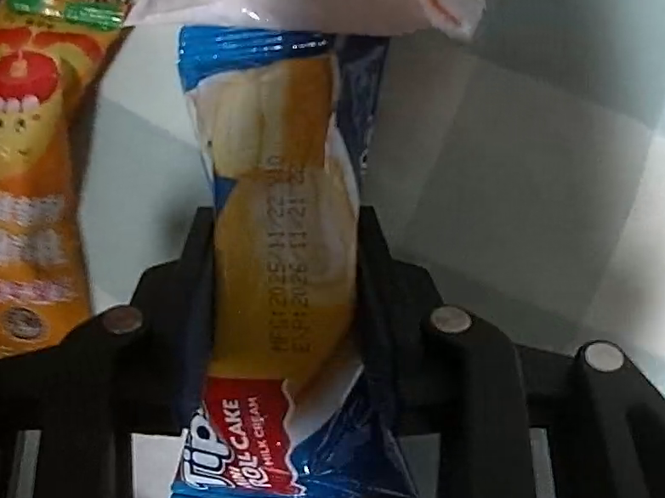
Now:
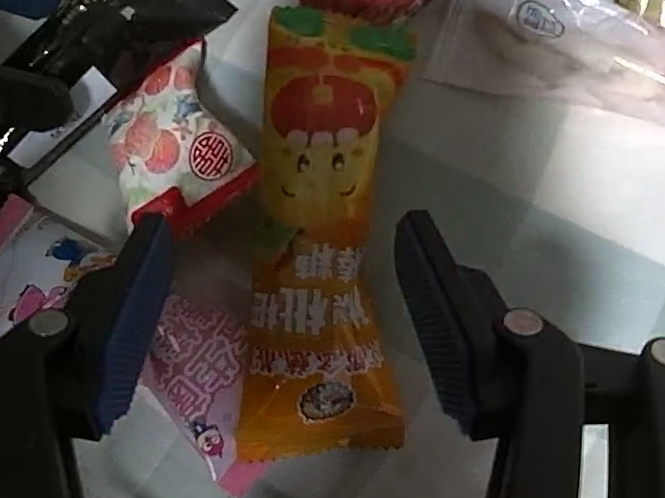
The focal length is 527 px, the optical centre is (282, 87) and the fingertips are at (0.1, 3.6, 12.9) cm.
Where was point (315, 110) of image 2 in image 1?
[11, 82]
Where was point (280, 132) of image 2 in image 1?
out of view
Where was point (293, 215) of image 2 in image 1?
out of view
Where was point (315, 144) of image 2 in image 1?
[8, 110]
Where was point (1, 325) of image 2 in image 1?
out of view
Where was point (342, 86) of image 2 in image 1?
[34, 59]
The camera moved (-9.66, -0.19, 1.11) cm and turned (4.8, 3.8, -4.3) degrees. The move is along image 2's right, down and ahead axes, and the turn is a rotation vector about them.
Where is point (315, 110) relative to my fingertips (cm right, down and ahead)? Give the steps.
Match in image 1: (11, 82)
Lens distortion: too large to triangulate
Depth by eye ~ 12.5 cm
Right of the camera = (x - centre x) * depth / focal length = (315 - 282) * 12.5 / 527 = 0.8 cm
Down from the camera = (y - centre y) * depth / focal length = (110 - 87) * 12.5 / 527 = 0.5 cm
Offset = (right, down, depth) - fingertips = (0.8, 0.5, 12.5) - (0.1, 3.6, 12.9) = (0.7, -3.1, -0.4) cm
Would the fingertips close on that exact spot? no
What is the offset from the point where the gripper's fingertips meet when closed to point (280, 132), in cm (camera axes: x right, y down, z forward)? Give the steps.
Match in image 1: out of view, so can't triangulate
Depth by eye ~ 12.6 cm
Right of the camera = (x - centre x) * depth / focal length = (280 - 282) * 12.6 / 527 = 0.0 cm
Down from the camera = (y - centre y) * depth / focal length = (132 - 87) * 12.6 / 527 = 1.1 cm
Offset = (right, down, depth) - fingertips = (0.0, 1.1, 12.6) - (0.1, 3.6, 12.9) = (-0.1, -2.5, -0.3) cm
Would the fingertips close on that exact spot? no
